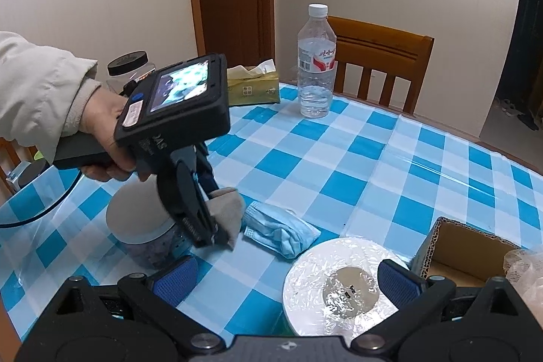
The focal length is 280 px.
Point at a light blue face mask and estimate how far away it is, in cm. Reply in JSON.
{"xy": [272, 226], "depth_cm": 31.5}
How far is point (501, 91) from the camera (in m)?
2.517
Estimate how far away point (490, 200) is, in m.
0.379
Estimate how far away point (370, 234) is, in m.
0.341
